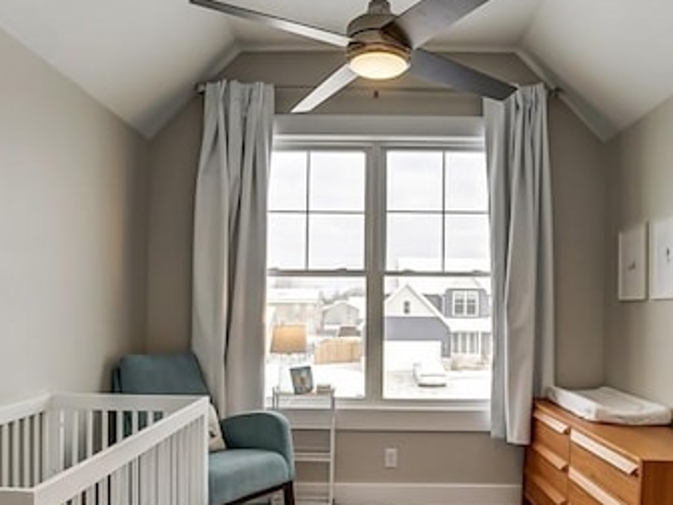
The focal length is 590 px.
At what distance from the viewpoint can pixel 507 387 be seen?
10.9ft

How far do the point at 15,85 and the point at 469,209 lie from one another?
2471 mm

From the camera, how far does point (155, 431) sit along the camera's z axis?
1.97 meters

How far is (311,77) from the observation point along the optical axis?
374 cm

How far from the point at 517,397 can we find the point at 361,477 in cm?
107

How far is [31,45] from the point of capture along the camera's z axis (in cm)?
258

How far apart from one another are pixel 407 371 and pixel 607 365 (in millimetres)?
1222

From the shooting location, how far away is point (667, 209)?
278 centimetres

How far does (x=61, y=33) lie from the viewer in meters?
2.65

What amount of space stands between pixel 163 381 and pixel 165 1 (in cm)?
192

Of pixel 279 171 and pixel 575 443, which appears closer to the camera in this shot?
pixel 575 443

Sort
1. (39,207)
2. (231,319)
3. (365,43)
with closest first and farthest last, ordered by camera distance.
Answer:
(365,43), (39,207), (231,319)

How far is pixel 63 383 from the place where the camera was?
2768mm

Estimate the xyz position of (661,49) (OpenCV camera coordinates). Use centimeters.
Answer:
(147, -90, 264)

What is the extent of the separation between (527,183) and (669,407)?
1468mm

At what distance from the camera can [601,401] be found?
2.92m

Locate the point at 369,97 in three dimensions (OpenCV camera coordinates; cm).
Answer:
(22, -94, 372)

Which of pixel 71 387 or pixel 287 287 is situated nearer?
pixel 71 387

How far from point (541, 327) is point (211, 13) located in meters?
2.52

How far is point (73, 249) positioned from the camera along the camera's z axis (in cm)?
289

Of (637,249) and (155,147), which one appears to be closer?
(637,249)

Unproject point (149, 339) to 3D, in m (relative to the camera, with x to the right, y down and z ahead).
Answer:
(-1.14, 0.55, 3.66)

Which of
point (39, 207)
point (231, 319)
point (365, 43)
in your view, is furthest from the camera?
point (231, 319)
